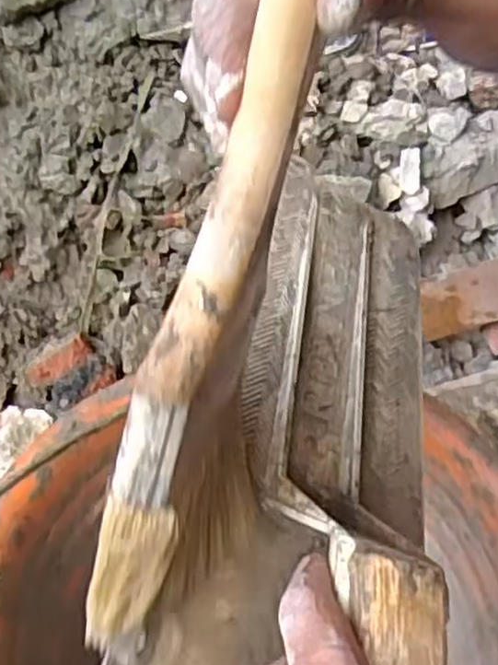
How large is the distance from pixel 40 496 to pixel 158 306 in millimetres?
225

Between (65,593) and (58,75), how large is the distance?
388 millimetres

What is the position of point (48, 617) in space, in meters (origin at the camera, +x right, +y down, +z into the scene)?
(-0.091, 0.129, 0.345)

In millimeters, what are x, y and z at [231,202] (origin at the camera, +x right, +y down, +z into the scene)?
(-4, -29, 162)

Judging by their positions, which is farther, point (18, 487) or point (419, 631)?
point (18, 487)

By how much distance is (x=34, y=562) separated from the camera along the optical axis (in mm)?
339

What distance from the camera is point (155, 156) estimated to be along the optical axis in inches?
21.10

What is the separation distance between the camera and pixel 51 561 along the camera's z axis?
349mm

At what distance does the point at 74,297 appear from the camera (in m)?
0.551

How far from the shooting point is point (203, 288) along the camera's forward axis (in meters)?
0.163

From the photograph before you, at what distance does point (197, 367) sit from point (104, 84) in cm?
44.3

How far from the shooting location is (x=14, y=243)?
534 millimetres

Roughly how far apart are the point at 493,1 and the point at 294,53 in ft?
0.161

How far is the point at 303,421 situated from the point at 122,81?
0.382m

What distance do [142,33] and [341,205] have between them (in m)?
0.302

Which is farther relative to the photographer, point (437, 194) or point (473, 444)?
point (437, 194)

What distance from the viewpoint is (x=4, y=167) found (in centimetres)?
53.8

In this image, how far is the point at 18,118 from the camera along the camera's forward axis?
22.20 inches

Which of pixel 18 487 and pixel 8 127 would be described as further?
pixel 8 127

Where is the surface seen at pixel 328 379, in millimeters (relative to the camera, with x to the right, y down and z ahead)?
(29, 17, 275)

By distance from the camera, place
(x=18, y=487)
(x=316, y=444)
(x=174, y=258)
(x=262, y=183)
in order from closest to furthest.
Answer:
(x=262, y=183) → (x=316, y=444) → (x=18, y=487) → (x=174, y=258)

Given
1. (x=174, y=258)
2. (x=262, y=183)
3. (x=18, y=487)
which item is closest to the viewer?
(x=262, y=183)

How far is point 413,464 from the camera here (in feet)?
0.905
